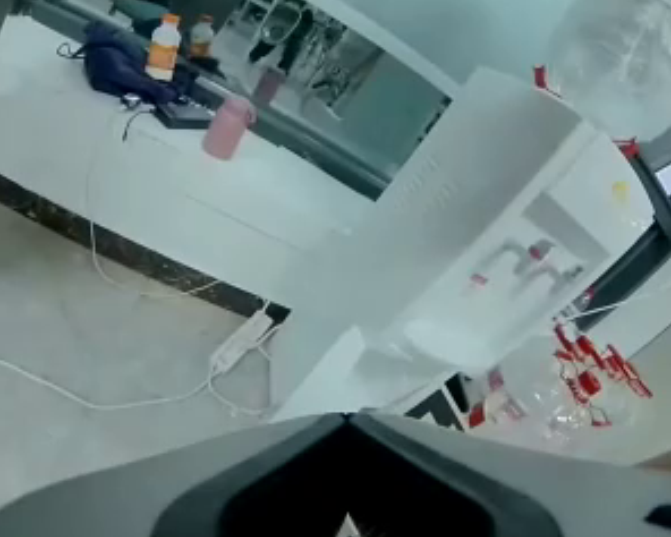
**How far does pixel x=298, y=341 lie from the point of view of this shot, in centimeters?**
The distance between the lens and pixel x=298, y=341 is 79 cm.

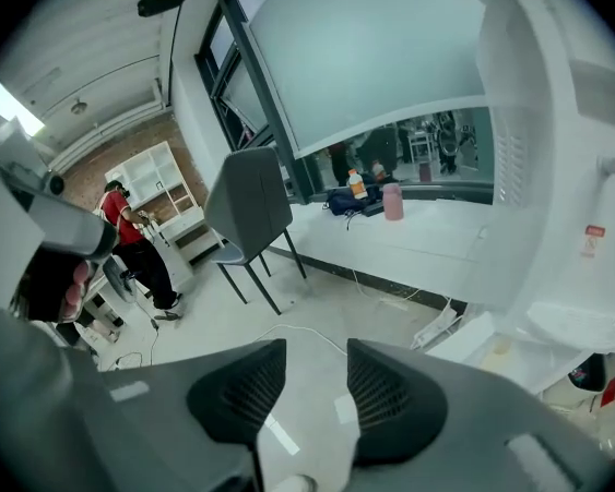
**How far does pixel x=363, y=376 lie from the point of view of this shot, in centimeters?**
The distance between the lens and pixel x=363, y=376 is 8 cm.

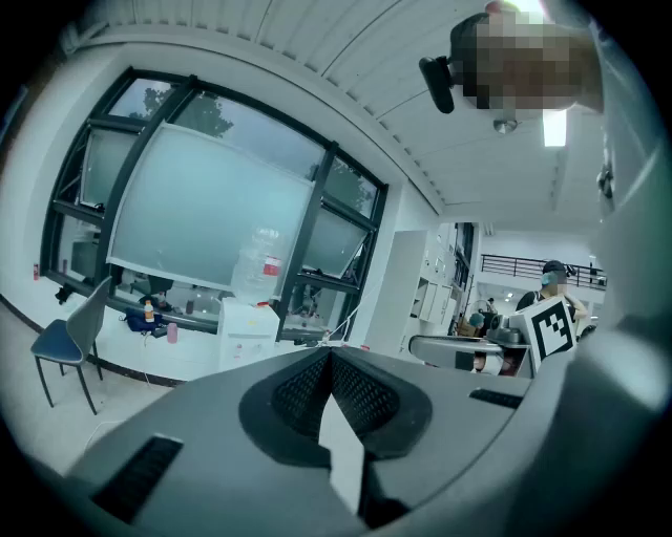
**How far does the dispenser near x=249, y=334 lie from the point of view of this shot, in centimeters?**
The distance between the lens and the dispenser near x=249, y=334 is 73 cm.

